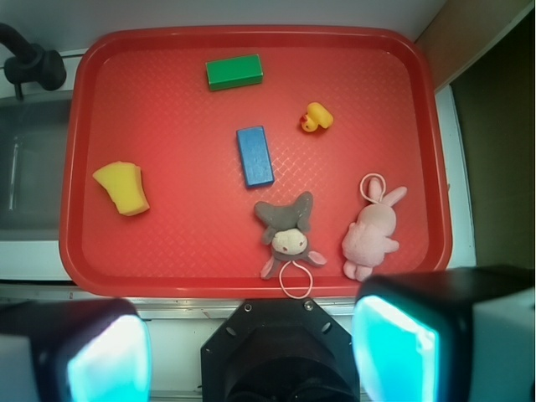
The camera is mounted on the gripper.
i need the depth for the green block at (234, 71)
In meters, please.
Roughly 0.324 meters
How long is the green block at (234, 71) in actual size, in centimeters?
Roughly 6.5 centimeters
